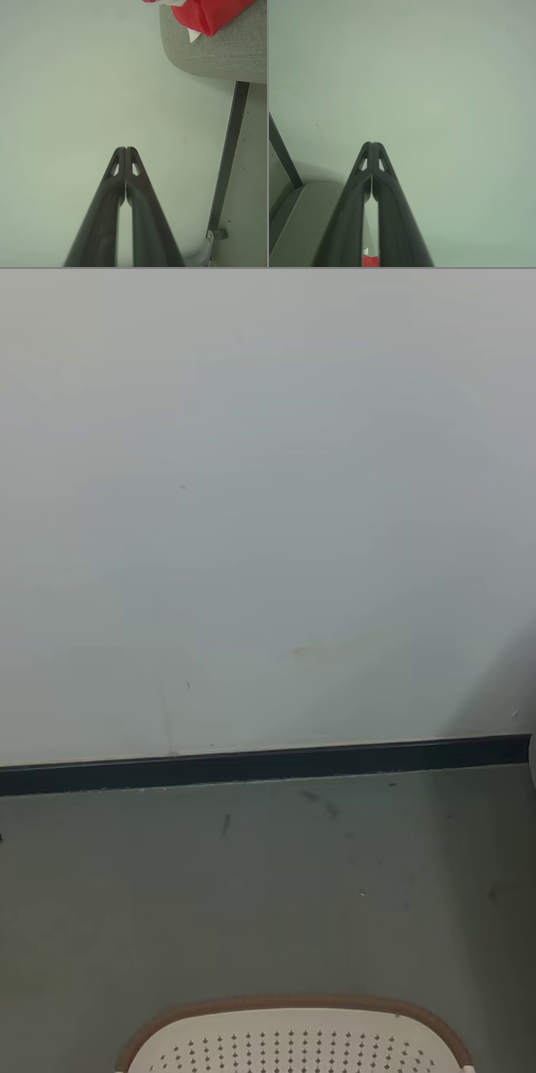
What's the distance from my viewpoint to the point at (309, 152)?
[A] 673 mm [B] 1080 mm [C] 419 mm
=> A
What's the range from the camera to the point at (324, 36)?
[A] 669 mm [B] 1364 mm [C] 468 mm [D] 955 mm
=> C
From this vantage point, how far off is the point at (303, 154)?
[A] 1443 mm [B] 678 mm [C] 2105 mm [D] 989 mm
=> B
